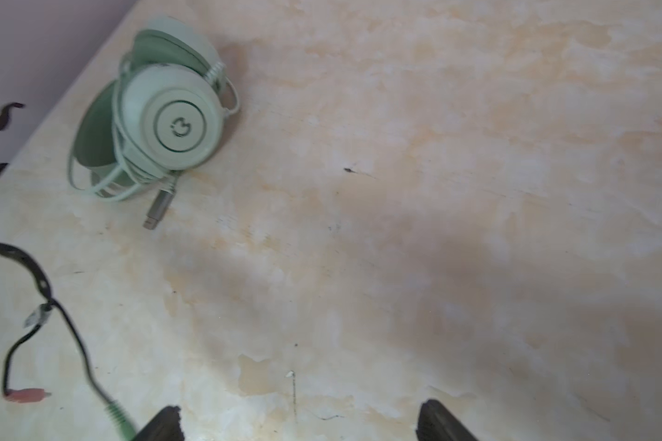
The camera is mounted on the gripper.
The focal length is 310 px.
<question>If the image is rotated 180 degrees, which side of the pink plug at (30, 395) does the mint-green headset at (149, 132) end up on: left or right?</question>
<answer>left</answer>
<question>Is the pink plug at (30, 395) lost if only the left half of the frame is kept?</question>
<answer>no</answer>
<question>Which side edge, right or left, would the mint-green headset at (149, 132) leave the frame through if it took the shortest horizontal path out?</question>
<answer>left</answer>
